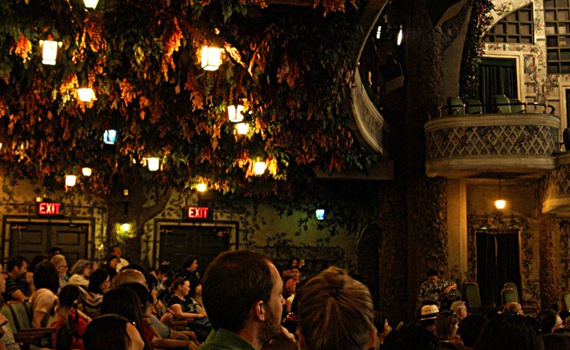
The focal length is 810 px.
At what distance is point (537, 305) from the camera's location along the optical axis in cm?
1995

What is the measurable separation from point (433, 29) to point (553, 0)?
6.00m

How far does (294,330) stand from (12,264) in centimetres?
602

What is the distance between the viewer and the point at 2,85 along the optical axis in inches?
455

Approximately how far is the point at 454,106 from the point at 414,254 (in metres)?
3.29

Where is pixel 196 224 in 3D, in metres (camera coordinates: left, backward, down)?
(2.22, -20.55, 1.25)

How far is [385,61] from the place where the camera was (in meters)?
17.8

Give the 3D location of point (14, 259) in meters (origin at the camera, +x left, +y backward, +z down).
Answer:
(3.51, -10.67, 1.09)

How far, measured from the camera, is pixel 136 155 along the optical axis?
54.5 feet

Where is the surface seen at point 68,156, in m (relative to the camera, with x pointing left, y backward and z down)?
(4.49, -17.00, -0.38)

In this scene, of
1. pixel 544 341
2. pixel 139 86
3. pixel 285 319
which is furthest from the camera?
pixel 139 86

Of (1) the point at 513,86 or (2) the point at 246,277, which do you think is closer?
(2) the point at 246,277

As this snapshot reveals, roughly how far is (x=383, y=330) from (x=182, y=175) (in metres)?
11.7

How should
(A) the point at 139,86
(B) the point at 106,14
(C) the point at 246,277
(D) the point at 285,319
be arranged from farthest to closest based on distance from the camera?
(A) the point at 139,86 → (B) the point at 106,14 → (D) the point at 285,319 → (C) the point at 246,277

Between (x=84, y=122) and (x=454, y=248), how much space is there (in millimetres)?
8334

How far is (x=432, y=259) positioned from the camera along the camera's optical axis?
16906 mm

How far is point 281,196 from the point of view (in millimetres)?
20026

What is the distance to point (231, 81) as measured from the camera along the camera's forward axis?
1058 cm

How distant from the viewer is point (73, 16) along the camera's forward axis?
28.9 feet

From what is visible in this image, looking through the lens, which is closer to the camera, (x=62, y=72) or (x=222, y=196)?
(x=62, y=72)

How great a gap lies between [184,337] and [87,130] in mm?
6788

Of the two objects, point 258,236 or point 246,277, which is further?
point 258,236

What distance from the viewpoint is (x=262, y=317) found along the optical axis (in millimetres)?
2717
